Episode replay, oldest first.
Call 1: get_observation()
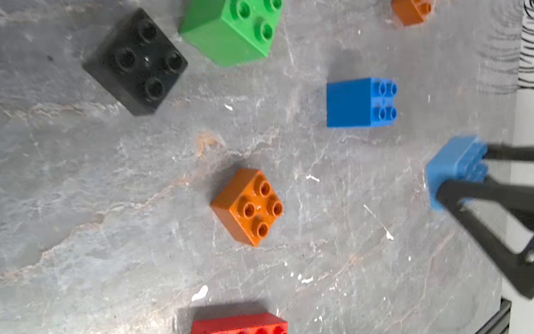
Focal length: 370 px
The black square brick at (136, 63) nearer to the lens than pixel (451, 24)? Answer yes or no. yes
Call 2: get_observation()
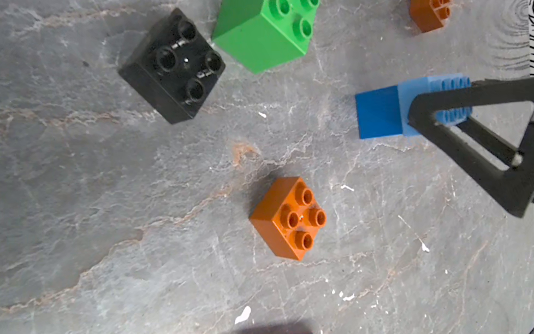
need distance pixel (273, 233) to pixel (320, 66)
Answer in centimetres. 11.4cm
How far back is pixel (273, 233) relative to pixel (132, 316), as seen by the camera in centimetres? 4.2cm
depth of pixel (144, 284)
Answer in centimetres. 15.8cm
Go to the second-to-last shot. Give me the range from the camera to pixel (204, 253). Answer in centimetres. 21.4cm
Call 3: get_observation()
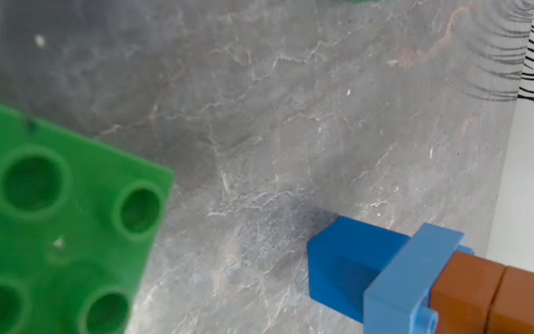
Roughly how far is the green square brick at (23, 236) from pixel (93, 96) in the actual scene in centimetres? 5.0cm
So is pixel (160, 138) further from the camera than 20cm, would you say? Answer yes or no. no
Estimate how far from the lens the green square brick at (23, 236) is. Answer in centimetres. 4.9cm
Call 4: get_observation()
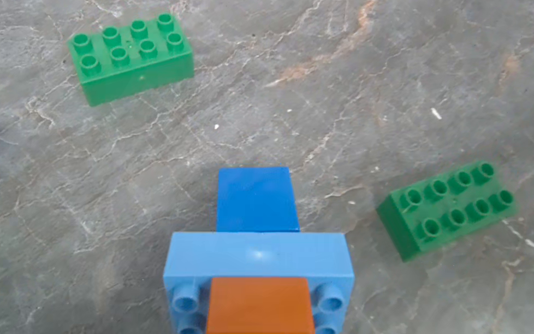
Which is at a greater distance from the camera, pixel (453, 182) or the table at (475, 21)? the table at (475, 21)
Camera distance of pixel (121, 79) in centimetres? 20.7cm
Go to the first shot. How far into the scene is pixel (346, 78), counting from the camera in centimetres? 30.1cm
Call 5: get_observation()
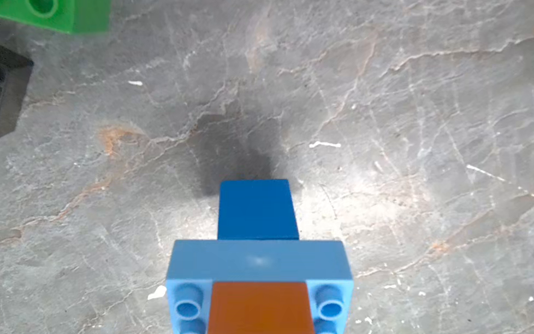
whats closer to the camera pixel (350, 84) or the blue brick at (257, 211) the blue brick at (257, 211)
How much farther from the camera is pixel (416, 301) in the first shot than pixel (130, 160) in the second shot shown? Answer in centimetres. 26.1cm
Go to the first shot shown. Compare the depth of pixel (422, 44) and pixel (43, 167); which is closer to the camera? pixel (43, 167)
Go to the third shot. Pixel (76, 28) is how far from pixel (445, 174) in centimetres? 32.4cm
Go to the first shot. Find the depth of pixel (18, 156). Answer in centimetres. 14.8cm
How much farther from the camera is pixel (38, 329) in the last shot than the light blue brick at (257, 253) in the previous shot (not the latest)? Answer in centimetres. 7.0cm
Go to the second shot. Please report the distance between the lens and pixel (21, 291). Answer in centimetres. 12.7cm
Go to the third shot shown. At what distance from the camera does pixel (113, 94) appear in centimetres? 9.5cm
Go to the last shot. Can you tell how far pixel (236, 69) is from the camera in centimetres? 16.4cm
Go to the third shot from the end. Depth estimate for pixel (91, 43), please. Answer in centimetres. 8.9cm
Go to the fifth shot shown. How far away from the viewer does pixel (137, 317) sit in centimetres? 20.0cm
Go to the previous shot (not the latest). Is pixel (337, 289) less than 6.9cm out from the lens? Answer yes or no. no
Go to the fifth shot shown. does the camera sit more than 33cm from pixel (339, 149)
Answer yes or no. no
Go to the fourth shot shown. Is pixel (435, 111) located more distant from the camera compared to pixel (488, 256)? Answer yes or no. yes
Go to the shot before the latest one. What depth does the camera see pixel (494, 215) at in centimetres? 19.2cm
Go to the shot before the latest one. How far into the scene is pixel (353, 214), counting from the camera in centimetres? 20.3cm
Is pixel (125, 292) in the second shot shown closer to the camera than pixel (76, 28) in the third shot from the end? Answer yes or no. no
